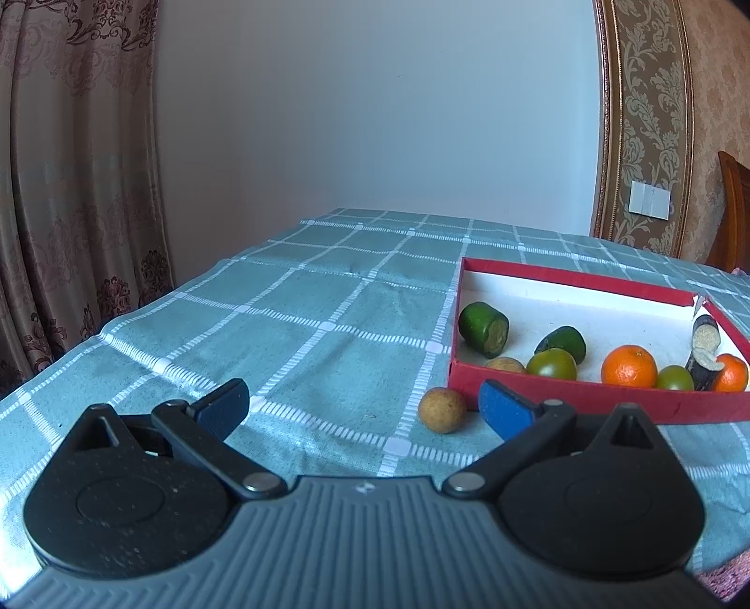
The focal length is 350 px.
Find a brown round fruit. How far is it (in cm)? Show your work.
Location: (441, 411)
Opposite edges: (432, 431), (450, 389)
Apparent size = sqrt((450 - 432)^2 + (431 - 389)^2) = 46 px
True size: about 2.5 cm
Distance = focal length * true size / apparent size = 350 * 2.5 / 46 = 19.0 cm
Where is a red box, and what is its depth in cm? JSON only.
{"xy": [613, 314], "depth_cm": 30.4}
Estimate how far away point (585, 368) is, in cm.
22.8
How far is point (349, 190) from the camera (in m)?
0.880
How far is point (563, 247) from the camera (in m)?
0.541
